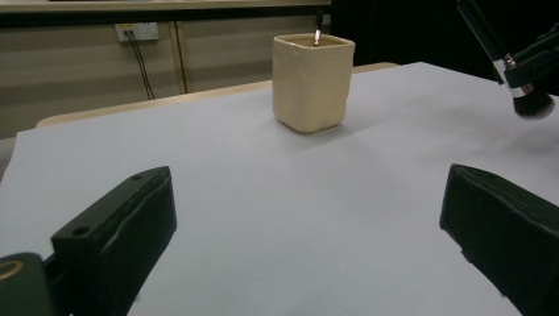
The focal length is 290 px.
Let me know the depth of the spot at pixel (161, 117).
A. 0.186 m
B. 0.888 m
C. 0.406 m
C. 0.406 m
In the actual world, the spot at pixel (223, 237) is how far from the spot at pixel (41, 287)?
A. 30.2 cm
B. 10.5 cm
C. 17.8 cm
C. 17.8 cm
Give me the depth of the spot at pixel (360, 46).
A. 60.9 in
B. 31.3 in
A. 60.9 in
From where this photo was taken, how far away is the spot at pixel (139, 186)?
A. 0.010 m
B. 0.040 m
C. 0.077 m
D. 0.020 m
C. 0.077 m
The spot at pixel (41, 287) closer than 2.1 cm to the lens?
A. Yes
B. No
B. No
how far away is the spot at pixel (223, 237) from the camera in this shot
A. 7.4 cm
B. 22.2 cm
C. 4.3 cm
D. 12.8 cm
B. 22.2 cm
